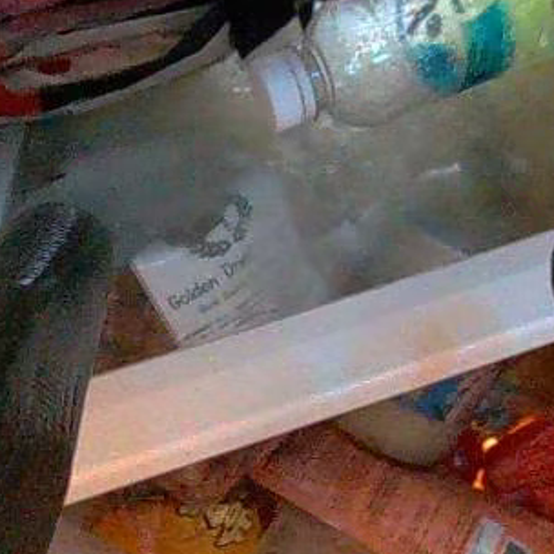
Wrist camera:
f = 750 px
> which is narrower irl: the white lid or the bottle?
the white lid
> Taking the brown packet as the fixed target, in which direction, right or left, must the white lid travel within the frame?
right
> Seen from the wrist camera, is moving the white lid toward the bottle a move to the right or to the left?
right
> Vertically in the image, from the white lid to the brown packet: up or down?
down
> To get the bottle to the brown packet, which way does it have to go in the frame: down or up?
down
